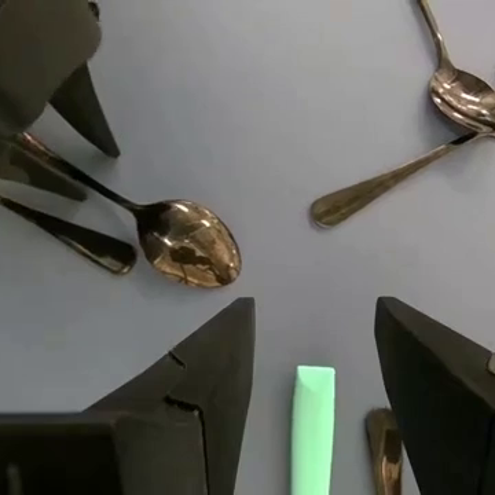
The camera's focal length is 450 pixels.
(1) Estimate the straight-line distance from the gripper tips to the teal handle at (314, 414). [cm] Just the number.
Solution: 11.9
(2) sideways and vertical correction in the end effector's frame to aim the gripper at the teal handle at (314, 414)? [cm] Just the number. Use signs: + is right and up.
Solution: (0.3, -9.3)
